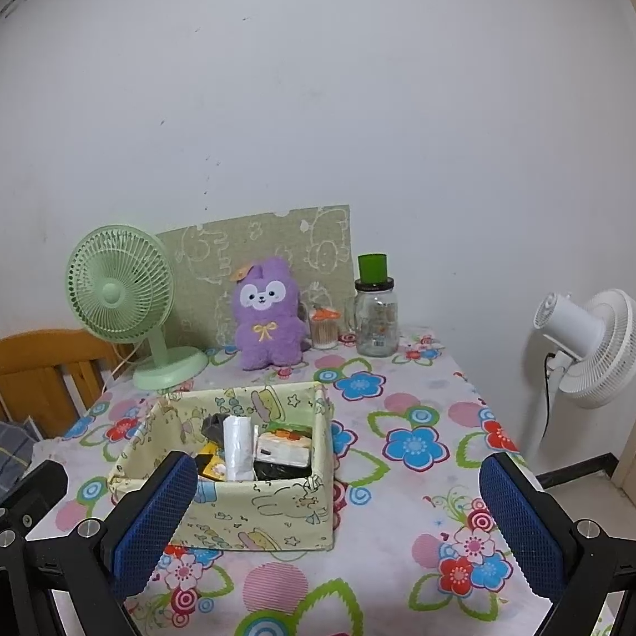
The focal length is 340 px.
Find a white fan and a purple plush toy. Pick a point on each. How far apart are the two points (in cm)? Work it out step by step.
White fan: pixel (600, 339), depth ~ 57.7 cm
Purple plush toy: pixel (271, 331), depth ~ 61.8 cm
Difference across the image ~ 68.9 cm
Depth difference = 61.8 - 57.7 = 4.1 cm
Total distance = sqrt(difference across the image**2 + depth difference**2) = sqrt(68.9**2 + 4.1**2) = 69.0 cm
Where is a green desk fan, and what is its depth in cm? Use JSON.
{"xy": [119, 278], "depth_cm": 46.7}
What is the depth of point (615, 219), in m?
0.67
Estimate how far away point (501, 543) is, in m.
0.26
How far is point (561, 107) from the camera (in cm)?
54.7
